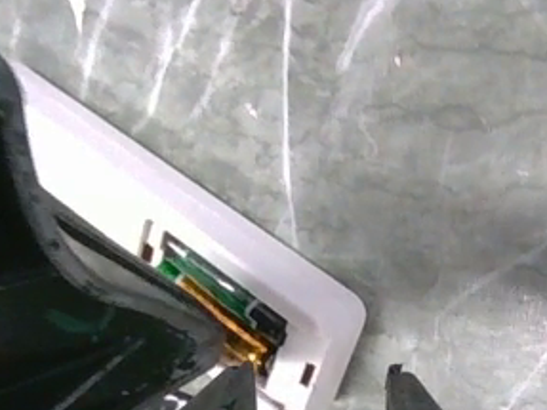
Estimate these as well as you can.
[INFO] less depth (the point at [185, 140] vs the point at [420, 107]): the point at [420, 107]
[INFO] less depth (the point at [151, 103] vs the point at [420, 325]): the point at [420, 325]
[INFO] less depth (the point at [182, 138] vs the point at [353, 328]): the point at [353, 328]
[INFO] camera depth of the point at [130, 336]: 16.9 centimetres
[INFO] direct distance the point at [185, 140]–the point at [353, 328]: 7.5 centimetres
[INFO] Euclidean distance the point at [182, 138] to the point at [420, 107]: 7.7 centimetres
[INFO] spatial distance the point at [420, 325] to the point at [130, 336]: 6.8 centimetres
